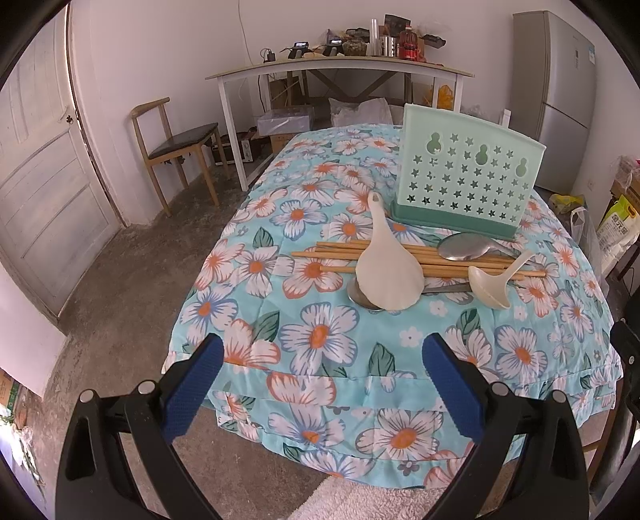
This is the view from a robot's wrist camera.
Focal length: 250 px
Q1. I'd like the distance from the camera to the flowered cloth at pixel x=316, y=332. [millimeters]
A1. 195

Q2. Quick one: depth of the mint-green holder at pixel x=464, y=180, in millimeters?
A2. 234

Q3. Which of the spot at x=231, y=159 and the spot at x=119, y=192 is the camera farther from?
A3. spot at x=231, y=159

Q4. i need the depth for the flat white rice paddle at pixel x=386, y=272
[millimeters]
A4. 223

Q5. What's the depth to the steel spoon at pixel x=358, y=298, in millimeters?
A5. 212

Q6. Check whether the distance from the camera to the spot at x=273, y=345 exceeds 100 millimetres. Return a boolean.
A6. true

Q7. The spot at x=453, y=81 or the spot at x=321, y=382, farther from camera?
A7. spot at x=453, y=81

